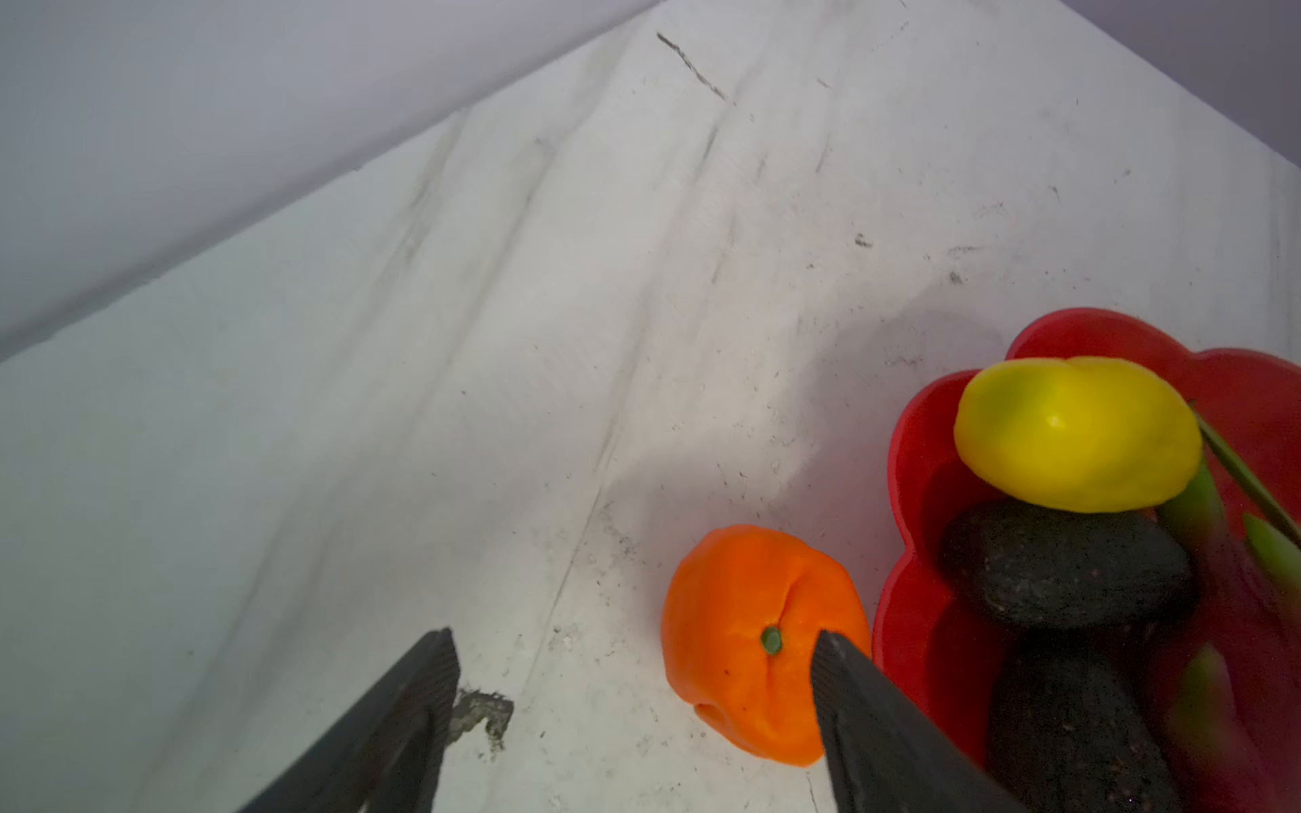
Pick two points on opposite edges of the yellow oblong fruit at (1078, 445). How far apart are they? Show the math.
Physical span ≈ 5.1 cm
Endpoints: (1078, 357), (1078, 511)
Span in the image = 511 − 357 = 154 px
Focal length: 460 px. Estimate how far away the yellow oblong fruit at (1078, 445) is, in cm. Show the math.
Distance = focal length × physical span ÷ span in the image = 460 × 5.1 ÷ 154 = 15.2 cm
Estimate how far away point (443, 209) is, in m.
0.269
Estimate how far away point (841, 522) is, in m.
0.219
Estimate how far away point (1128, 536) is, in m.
0.177
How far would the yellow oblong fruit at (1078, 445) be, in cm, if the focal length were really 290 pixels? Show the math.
Distance = focal length × physical span ÷ span in the image = 290 × 5.1 ÷ 154 = 9.6 cm
